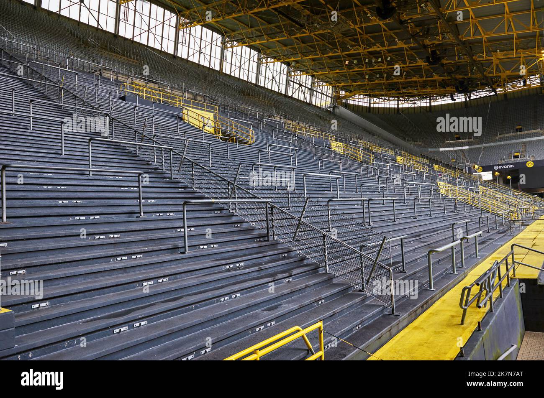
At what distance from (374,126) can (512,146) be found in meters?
15.6

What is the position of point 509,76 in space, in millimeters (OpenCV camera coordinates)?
(24012, -12398, 39688)

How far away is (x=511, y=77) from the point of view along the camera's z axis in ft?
132

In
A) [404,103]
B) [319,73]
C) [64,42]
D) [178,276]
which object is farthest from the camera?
[404,103]

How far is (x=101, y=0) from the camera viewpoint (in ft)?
87.6

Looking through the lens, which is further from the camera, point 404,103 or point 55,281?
point 404,103

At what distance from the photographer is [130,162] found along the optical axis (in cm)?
988

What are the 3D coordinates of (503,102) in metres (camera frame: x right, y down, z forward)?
(29.30, -12.28, 49.66)

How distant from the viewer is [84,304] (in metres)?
4.48

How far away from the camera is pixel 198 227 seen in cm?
768

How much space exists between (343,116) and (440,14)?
2588 cm

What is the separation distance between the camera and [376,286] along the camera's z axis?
723cm

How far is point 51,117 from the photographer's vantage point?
11055 millimetres

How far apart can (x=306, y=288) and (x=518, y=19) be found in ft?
91.8

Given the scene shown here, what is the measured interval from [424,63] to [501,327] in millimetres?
30114

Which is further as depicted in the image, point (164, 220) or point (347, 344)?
point (164, 220)

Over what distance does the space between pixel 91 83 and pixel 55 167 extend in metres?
13.2

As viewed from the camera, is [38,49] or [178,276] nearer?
[178,276]

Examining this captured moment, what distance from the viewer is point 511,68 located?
1464 inches

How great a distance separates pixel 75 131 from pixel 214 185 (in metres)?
4.09

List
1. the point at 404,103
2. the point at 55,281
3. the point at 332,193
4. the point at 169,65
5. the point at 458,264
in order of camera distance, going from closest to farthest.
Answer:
the point at 55,281 < the point at 458,264 < the point at 332,193 < the point at 169,65 < the point at 404,103

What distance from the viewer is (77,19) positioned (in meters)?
25.8
